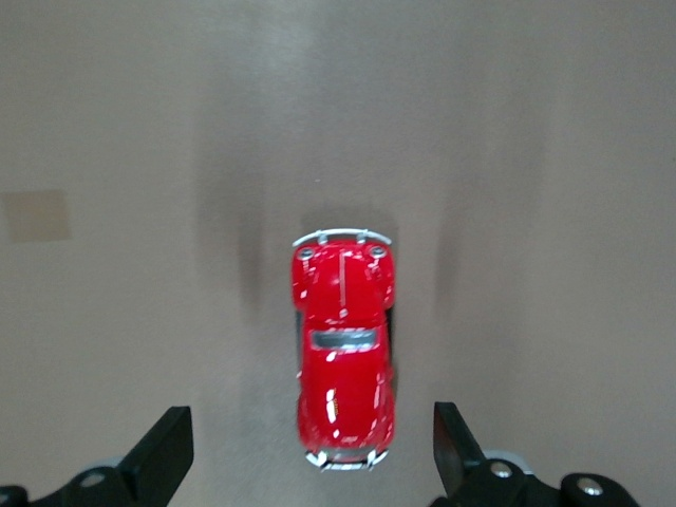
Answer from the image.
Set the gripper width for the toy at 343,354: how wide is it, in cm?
I'd estimate 3.9 cm.

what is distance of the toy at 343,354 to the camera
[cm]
I'd estimate 16.7 cm.

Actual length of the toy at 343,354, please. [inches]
Estimated 4.5 in.

